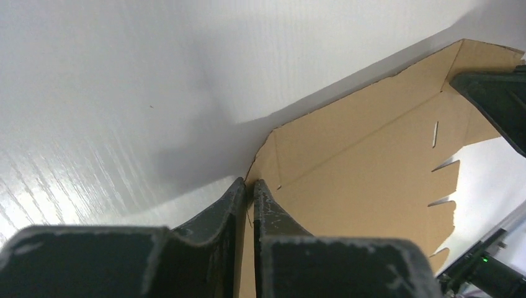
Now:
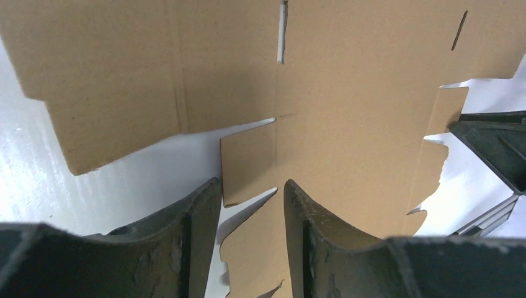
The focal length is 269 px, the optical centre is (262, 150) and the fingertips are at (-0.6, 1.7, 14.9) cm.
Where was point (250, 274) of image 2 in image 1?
out of view
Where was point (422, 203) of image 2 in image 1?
[441, 246]
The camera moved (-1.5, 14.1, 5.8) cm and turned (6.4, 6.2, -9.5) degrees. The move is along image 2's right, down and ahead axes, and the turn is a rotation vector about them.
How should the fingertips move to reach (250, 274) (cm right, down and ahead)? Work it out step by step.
In image 1: out of view, so can't triangulate
Depth by eye ≈ 19.3 cm
Right of the camera = (x − centre x) × depth ÷ focal length = (250 − 262) × 19.3 ÷ 269 = -0.9 cm
Down from the camera = (y − centre y) × depth ÷ focal length = (274 − 150) × 19.3 ÷ 269 = 8.9 cm
From the fingertips = (right, down, depth) − fingertips = (-0.9, 8.9, 19.3) − (-0.6, 1.7, 14.9) = (-0.3, 7.2, 4.4) cm
Between the fingers? no
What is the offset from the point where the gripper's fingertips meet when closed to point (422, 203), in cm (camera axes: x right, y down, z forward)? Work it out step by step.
In image 1: (441, 246)
Lens distortion: small
With the camera's turn undone = (441, 246) rotated by (-6.4, -6.2, 9.5) degrees = (390, 300)
Shift in y = 300 − 203 = 97 px
Pixels from centre = 300 − 150 = 150 px
Depth = (focal length × move down − pixels from centre × move ahead) ÷ shift = (269 × 14.1 − 150 × 5.8) ÷ 97 = (3792.9 − 870) ÷ 97 = 2922.9 ÷ 97 = 30.1 cm
Right of the camera ≈ 18.1 cm
Down from the camera ≈ 6.0 cm
From the fingertips = (right, down, depth) − fingertips = (18.1, 6.0, 30.1) − (-0.6, 1.7, 14.9) = (18.7, 4.3, 15.2) cm
Between the fingers? no
